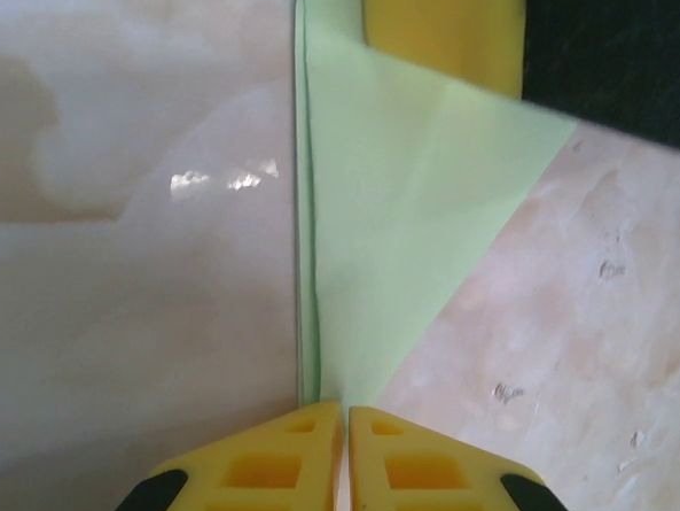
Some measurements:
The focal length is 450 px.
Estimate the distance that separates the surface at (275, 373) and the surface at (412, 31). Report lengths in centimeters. Approx. 6.5 cm
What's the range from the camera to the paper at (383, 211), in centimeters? Approx. 9.4 cm
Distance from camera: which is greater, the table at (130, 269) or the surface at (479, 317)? The surface at (479, 317)
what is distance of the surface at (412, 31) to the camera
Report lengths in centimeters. Approx. 7.1 cm
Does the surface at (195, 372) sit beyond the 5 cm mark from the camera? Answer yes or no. Yes
